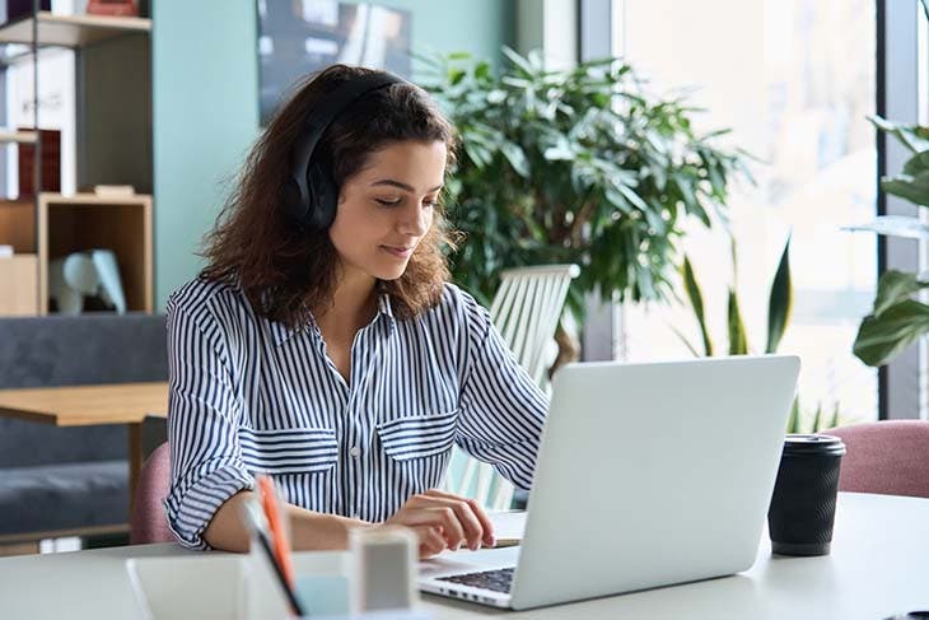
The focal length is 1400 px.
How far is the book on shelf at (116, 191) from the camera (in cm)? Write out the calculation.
Opposite edges: (93, 191), (135, 191)
True span across the line of sight ≈ 13.3 cm
Span in pixels = 135 − 93 = 42 px
Depth = focal length × true span ÷ span in pixels = 1400 × 13.3 ÷ 42 = 443.3 cm
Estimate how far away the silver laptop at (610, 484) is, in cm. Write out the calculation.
Opposite edges: (421, 562), (759, 546)
True span across the line of sight ≈ 30.0 cm
Span in pixels = √((759 − 421)² + (562 − 546)²) = 338 px
Depth = focal length × true span ÷ span in pixels = 1400 × 30.0 ÷ 338 = 124.3 cm
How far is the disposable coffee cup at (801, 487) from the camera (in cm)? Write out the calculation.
Opposite edges: (813, 434), (795, 557)
True span across the line of sight ≈ 13.1 cm
Span in pixels = √((813 − 795)² + (557 − 434)²) = 124 px
Depth = focal length × true span ÷ span in pixels = 1400 × 13.1 ÷ 124 = 147.9 cm
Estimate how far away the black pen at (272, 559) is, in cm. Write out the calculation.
Opposite edges: (247, 504), (298, 617)
True span across the line of sight ≈ 6.6 cm
Span in pixels = √((298 − 247)² + (617 − 504)²) = 124 px
Depth = focal length × true span ÷ span in pixels = 1400 × 6.6 ÷ 124 = 74.5 cm
